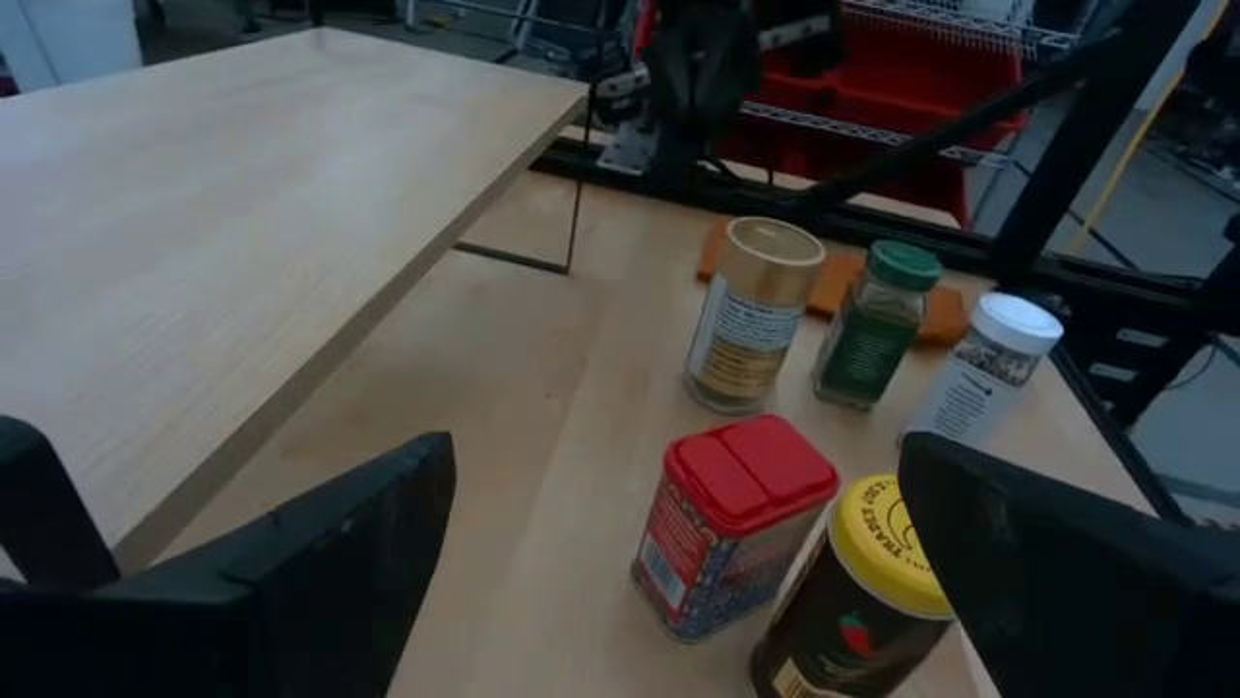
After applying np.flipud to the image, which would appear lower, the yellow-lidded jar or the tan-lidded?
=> The tan-lidded
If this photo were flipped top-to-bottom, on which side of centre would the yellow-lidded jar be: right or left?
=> Right
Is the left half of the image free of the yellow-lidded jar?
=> Yes
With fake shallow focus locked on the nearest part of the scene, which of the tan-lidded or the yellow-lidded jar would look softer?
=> The tan-lidded
